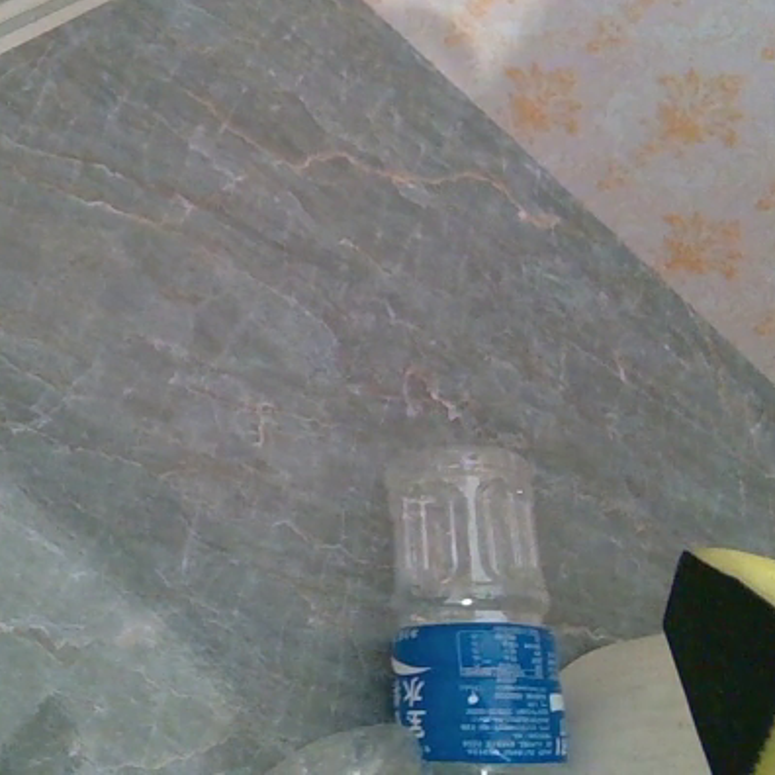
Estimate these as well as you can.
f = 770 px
The TCP, moving up or down in the tool frame to center on the bottle at x=476, y=695, needs to go 17.4 centimetres down.
The left/right displacement of the bottle at x=476, y=695 relative to the tool tip is 6.8 centimetres right.
The bottle at x=476, y=695 has a depth from the camera of 27.5 centimetres.
